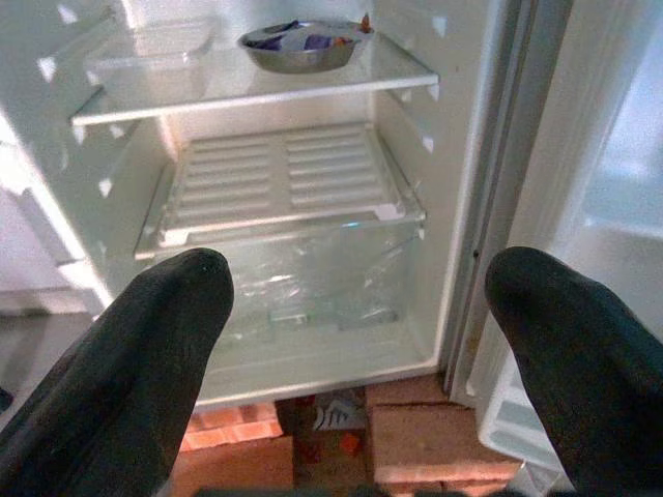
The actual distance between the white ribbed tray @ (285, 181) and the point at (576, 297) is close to 52.9 centimetres.
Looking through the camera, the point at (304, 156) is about 63.0 centimetres away.
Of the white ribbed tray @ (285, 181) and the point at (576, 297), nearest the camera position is the point at (576, 297).
